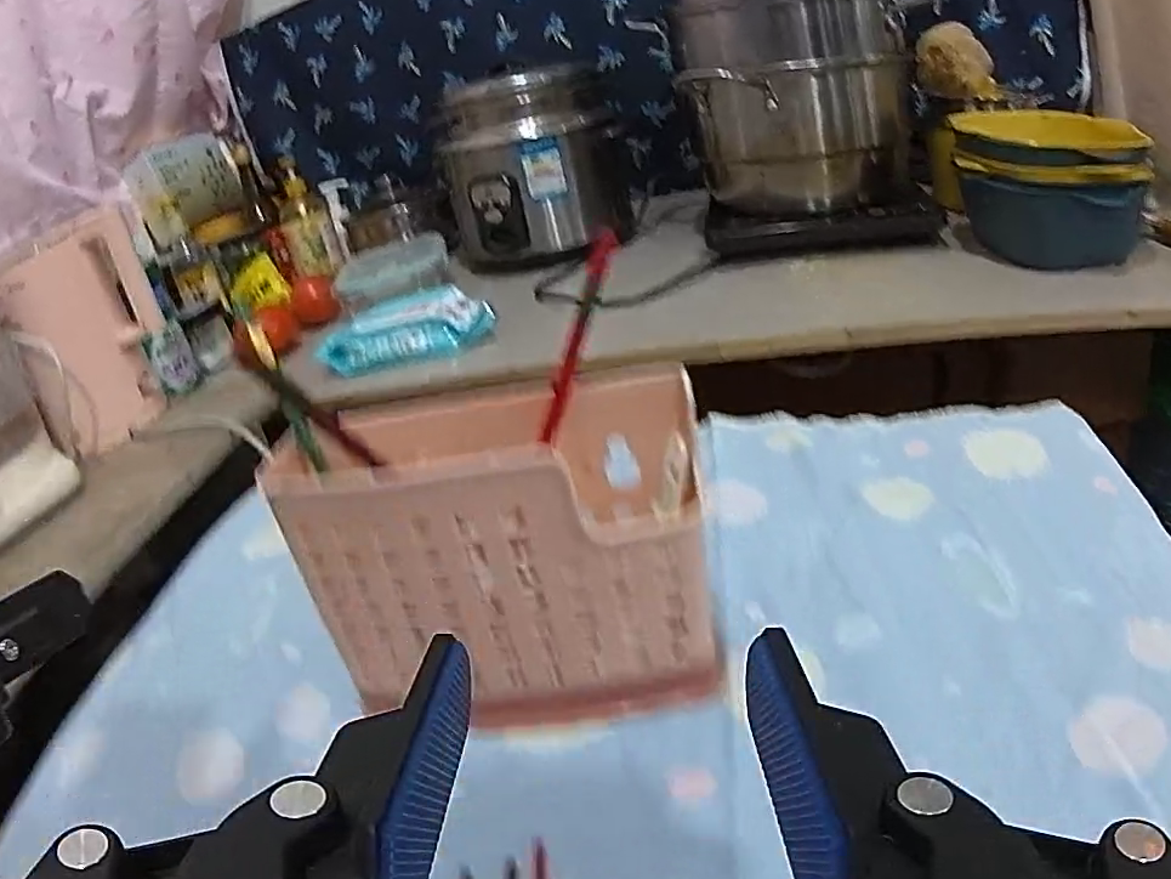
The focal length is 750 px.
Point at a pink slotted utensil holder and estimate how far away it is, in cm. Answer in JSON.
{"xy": [506, 576], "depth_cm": 30.6}
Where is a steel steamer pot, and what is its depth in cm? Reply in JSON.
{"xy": [797, 78], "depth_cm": 70.1}
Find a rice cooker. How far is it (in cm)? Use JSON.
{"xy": [530, 175], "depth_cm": 88.3}
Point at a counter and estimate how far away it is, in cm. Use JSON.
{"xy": [907, 284], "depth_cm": 68.8}
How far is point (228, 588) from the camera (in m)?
0.483
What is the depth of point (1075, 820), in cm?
23.6
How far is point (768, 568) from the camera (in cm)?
41.4
